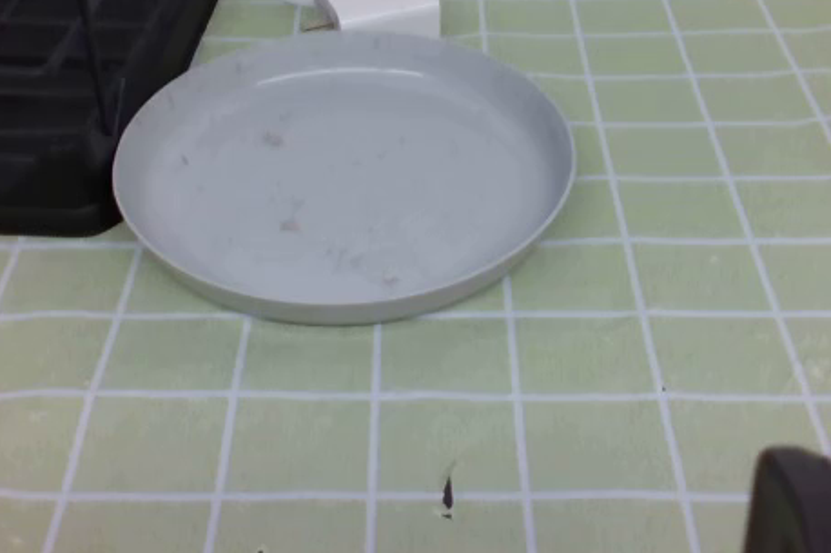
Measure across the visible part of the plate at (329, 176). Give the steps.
Actual size ≈ 18.9 cm
Edges: (115, 178), (572, 178)
Apparent size = 572 - 115 = 457 px
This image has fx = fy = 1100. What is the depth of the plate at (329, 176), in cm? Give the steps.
Distance from the camera = focal length × actual size / apparent size = 1100 × 18.9 / 457 = 45.5 cm
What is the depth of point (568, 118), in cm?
51.1
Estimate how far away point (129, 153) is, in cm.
46.2
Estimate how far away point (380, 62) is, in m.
0.543
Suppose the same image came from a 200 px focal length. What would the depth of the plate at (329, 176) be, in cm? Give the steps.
Distance from the camera = focal length × actual size / apparent size = 200 × 18.9 / 457 = 8.3 cm
